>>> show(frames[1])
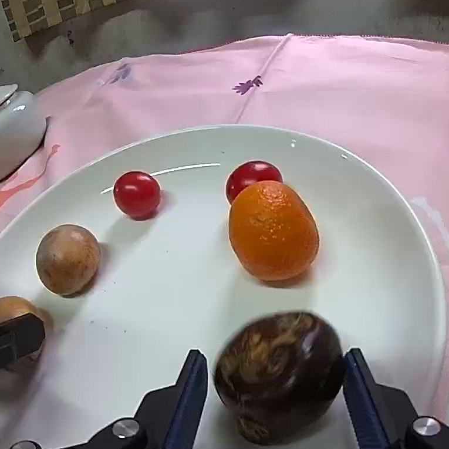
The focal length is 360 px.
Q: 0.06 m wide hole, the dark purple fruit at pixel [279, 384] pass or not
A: Yes.
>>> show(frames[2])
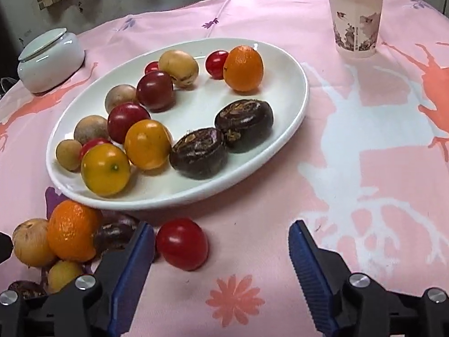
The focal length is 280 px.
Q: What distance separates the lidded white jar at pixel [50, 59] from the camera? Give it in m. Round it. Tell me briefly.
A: Looks like 0.40 m.
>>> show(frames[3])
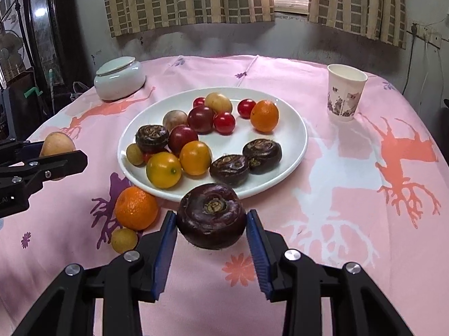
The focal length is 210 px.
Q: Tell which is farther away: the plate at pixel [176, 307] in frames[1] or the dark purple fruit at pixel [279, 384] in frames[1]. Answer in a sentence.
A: The plate sits farther back.
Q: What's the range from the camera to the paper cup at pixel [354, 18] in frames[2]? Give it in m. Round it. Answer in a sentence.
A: I'd estimate 0.26 m.
